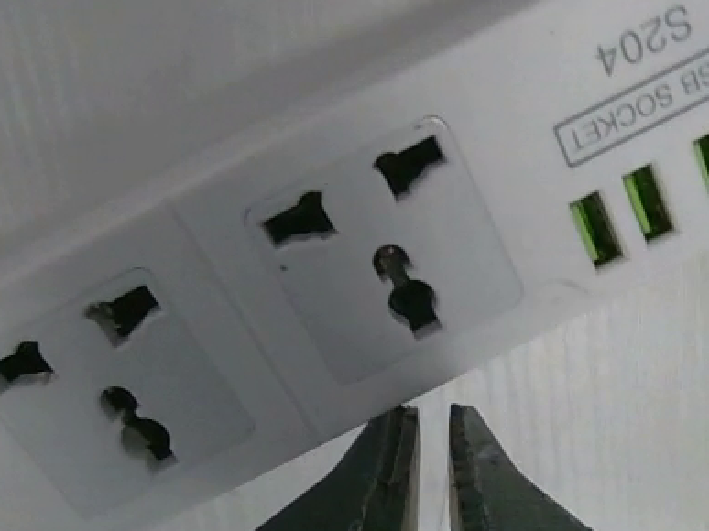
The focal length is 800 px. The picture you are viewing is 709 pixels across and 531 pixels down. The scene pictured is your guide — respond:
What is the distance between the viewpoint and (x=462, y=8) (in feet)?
0.463

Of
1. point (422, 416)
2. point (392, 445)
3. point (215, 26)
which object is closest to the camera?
point (392, 445)

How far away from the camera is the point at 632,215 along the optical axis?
0.124m

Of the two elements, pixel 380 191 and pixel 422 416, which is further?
pixel 422 416

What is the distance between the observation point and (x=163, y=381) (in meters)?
0.131

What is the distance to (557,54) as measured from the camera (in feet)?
0.386

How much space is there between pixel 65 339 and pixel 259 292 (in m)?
0.032

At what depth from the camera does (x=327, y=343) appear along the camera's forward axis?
0.131 metres

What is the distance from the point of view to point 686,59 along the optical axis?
0.118 metres

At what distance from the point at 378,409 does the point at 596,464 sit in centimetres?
6.4

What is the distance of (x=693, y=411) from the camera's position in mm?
168

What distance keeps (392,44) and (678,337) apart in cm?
8.4

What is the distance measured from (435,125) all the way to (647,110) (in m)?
0.033

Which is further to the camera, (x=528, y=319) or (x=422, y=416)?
(x=422, y=416)

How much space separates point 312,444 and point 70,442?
0.130 ft

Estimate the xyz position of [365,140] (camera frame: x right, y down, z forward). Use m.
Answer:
(0.002, -0.019, 0.121)

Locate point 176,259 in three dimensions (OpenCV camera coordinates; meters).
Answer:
(-0.027, -0.001, 0.127)

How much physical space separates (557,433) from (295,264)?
76 millimetres

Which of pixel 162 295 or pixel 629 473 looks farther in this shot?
pixel 629 473

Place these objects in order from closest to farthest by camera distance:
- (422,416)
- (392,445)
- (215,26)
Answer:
1. (392,445)
2. (215,26)
3. (422,416)

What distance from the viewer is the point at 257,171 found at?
12.4 centimetres

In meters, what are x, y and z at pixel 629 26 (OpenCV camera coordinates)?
(0.041, -0.035, 0.117)

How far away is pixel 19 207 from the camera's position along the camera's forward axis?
148 millimetres
